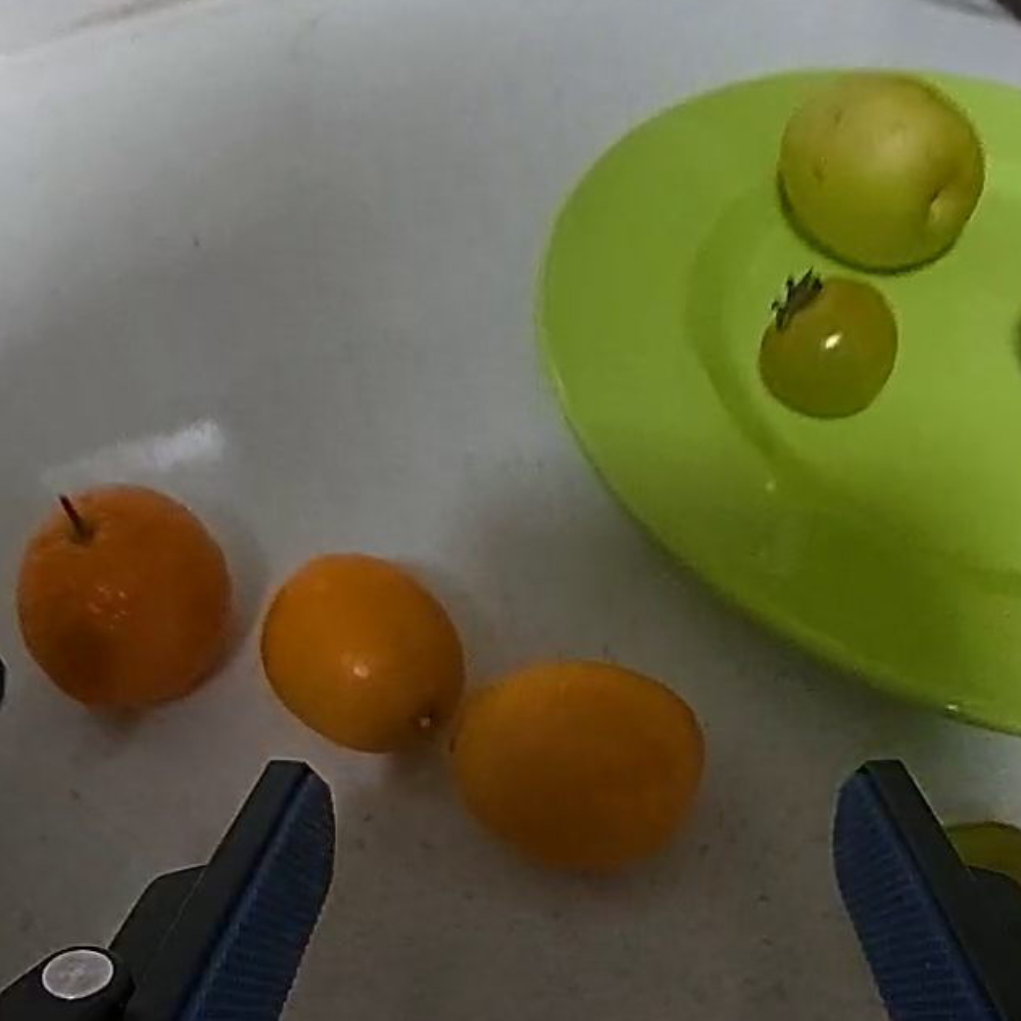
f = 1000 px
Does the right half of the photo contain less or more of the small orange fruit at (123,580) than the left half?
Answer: less
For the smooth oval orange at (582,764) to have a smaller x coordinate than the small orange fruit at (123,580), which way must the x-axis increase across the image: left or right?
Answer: left
